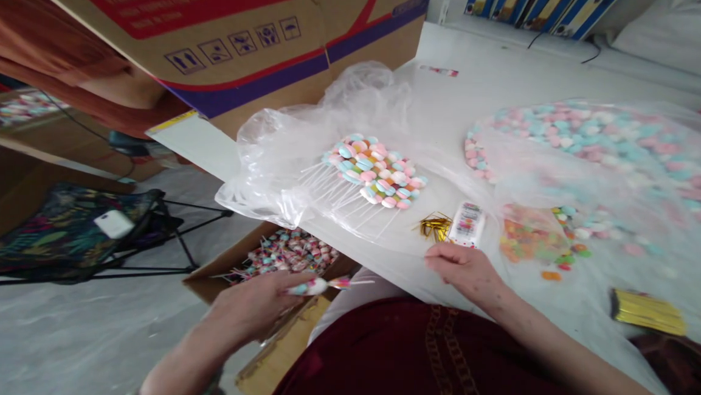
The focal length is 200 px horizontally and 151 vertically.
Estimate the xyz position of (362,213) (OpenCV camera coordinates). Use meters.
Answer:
(0.026, 0.040, 0.383)

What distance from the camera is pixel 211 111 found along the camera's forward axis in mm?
377

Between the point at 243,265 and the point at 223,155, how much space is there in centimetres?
52.1

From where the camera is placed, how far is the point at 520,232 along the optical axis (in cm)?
31.0

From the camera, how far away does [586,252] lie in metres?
0.273

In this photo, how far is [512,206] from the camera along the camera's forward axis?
287 millimetres

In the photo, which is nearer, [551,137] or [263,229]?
[551,137]

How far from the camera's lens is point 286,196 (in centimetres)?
34.1

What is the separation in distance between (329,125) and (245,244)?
561 millimetres

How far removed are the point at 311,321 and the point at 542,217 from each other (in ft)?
1.789

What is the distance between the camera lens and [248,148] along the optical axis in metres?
0.398

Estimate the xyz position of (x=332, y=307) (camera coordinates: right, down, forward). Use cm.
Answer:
(-2.9, 28.2, 41.2)

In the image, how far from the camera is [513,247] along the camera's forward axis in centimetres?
30.0

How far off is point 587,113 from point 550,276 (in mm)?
421

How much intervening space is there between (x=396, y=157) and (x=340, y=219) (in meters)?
0.191

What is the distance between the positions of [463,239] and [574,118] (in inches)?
15.52

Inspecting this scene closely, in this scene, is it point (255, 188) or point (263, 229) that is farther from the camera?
point (263, 229)

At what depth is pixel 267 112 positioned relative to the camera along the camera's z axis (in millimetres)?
370

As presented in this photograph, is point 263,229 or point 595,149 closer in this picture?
point 595,149

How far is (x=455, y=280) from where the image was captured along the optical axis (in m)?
0.210

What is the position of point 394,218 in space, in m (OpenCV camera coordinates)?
(0.086, 0.055, 0.372)
